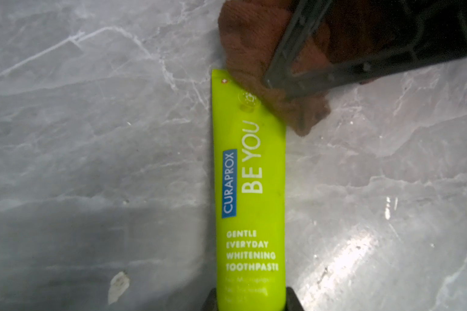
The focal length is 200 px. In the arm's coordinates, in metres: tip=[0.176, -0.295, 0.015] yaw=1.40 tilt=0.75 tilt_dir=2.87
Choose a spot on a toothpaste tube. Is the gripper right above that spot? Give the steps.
Toothpaste tube: at (251, 189)
Where the gripper would land: (256, 297)
Gap right in the picture ≈ -0.004 m
Gap up in the picture ≈ 0.045 m
Picture right, in the arm's axes = (cos(yaw), sin(yaw)) = (cos(1.40), sin(1.40)) = (0.170, 0.985)
Picture up, in the arm's axes = (-sin(yaw), cos(yaw)) = (-0.985, 0.170)
Move = gap right * picture right + gap up * picture up = -0.004 * (0.170, 0.985) + 0.045 * (-0.985, 0.170) = (-0.045, 0.004) m
Goal = tip + move = (0.176, -0.295) + (-0.045, 0.004) = (0.131, -0.291) m
Length of the move = sqrt((-0.045)^2 + 0.004^2) = 0.045 m
Lined up (within 0.02 m)? 0.045 >= 0.02, so no
